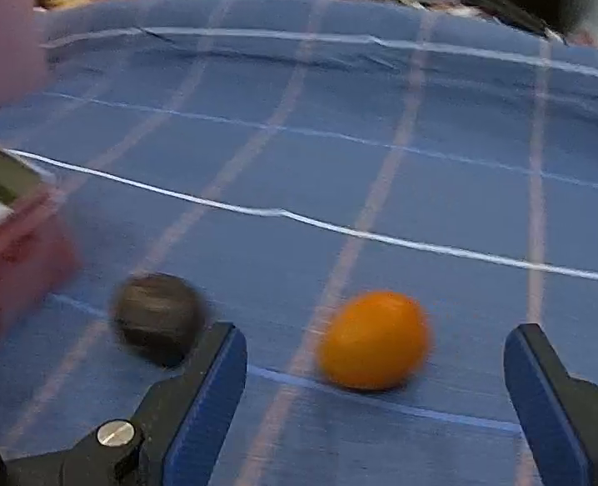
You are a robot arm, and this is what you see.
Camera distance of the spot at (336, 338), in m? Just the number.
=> 0.174
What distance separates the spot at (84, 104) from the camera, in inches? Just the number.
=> 15.4
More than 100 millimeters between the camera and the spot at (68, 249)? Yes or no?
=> Yes
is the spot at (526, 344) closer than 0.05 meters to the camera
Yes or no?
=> No
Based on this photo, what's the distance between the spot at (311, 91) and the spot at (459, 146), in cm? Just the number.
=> 11.5
